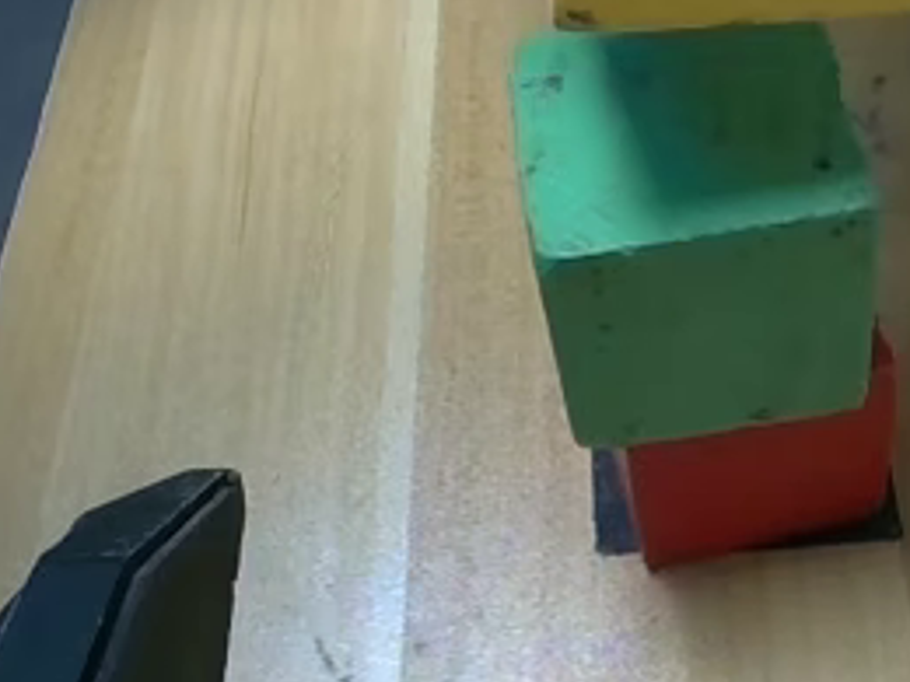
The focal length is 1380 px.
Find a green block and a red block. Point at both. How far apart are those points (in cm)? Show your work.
Green block: at (698, 187), depth ≈ 16.5 cm
Red block: at (761, 484), depth ≈ 21.0 cm
Difference in the image plane ≈ 4.0 cm
Depth difference = 21.0 - 16.5 = 4.5 cm
Distance = sqrt(difference in the image plane^2 + depth difference^2) = sqrt(4.0^2 + 4.5^2) = 6.0 cm
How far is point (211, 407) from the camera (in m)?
0.256
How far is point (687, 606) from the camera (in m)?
0.219
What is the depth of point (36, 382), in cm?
26.6
